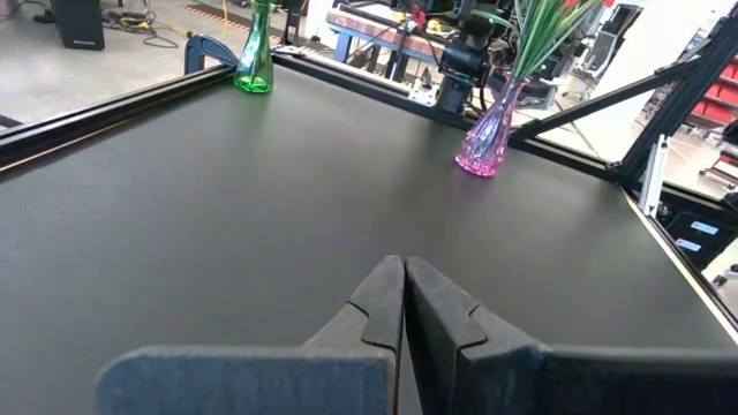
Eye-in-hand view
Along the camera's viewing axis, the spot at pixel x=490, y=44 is 63.3 centimetres out.
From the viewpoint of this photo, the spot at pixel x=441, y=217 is 43.4 centimetres away.
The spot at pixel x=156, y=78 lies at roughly 263.7 centimetres from the camera.
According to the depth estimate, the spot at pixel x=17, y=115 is 184.5 centimetres from the camera.
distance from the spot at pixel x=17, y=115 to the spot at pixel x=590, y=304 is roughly 253.3 centimetres
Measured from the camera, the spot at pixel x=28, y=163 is 32.3 centimetres away.
